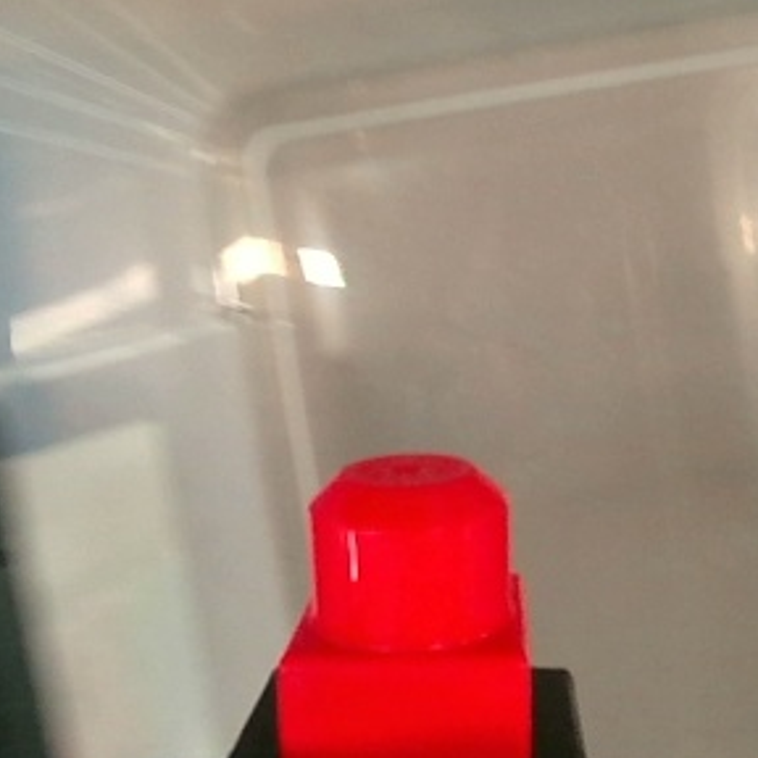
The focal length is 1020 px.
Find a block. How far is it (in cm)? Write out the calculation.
Position in the image: (404, 698)
Endpoints: (275, 693), (532, 693)
Apparent size = 532 − 275 = 257 px
Actual size ≈ 3.0 cm
Distance = focal length × actual size ÷ apparent size = 1020 × 3.0 ÷ 257 = 11.9 cm
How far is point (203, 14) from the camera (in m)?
0.26
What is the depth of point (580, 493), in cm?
32.9
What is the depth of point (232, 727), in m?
0.34
